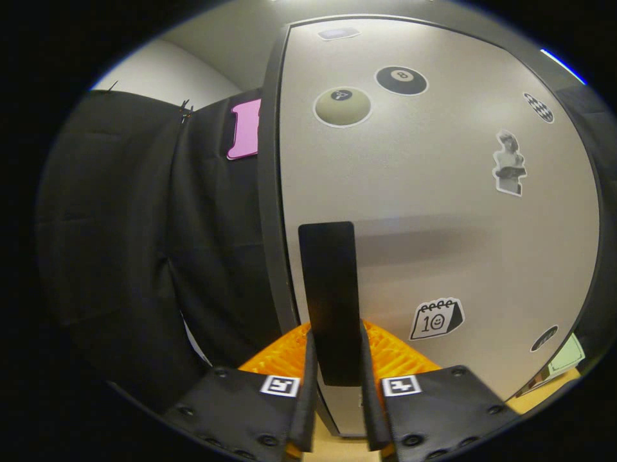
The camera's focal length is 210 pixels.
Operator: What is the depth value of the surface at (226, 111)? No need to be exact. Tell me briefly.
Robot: 0.78 metres.
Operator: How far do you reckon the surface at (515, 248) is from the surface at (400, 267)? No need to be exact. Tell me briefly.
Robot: Estimated: 0.10 metres.
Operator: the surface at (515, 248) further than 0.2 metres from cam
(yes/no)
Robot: No.
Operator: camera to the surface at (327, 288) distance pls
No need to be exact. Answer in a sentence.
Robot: That's 0.11 metres.
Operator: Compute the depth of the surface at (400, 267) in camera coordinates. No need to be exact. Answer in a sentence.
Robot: It's roughly 0.12 metres from the lens.
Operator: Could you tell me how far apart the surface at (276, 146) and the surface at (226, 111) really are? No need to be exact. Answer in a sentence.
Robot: It comes to 0.94 metres.
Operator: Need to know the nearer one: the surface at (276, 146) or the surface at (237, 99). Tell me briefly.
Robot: the surface at (276, 146)
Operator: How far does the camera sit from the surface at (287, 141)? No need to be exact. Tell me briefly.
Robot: About 0.14 metres.
